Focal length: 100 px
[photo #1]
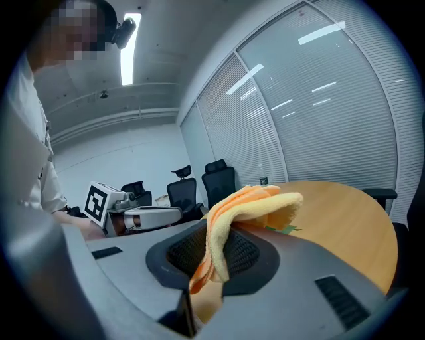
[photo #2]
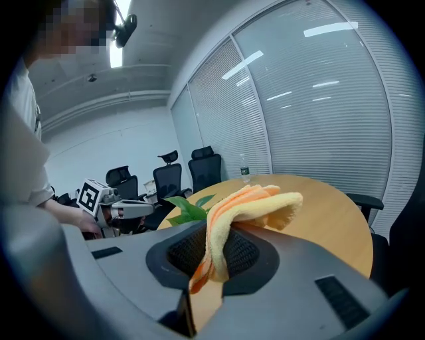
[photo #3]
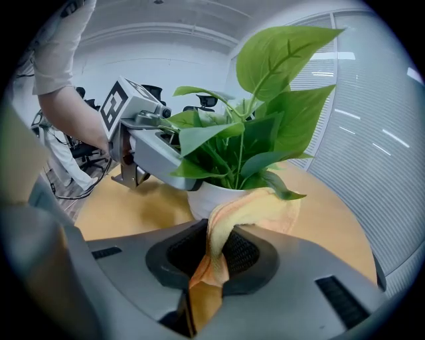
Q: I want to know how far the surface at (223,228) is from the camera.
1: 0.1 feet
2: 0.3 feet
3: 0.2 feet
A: 2
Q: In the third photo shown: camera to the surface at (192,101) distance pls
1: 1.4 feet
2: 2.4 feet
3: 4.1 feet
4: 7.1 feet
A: 4
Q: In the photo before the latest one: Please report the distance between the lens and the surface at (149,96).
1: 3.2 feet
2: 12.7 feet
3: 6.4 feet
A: 3
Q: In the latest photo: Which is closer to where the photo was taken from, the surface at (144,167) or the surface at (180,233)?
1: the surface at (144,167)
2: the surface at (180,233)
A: 2
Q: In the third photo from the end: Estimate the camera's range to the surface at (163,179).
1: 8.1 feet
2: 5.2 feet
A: 1
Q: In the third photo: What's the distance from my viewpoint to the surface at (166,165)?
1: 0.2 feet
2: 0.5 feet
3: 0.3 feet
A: 3
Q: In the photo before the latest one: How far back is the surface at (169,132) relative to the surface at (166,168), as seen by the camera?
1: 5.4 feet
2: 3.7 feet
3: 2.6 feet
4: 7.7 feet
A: 2
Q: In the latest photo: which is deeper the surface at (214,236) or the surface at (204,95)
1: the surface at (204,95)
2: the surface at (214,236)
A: 1
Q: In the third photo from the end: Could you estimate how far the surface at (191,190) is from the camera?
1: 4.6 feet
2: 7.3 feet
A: 1
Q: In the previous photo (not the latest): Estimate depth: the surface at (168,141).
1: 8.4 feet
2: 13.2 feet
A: 1
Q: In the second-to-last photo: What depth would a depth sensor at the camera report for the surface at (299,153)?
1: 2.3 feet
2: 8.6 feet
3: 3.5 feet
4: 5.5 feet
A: 1
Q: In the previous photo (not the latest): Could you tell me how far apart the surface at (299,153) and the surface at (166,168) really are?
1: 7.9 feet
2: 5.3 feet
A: 2
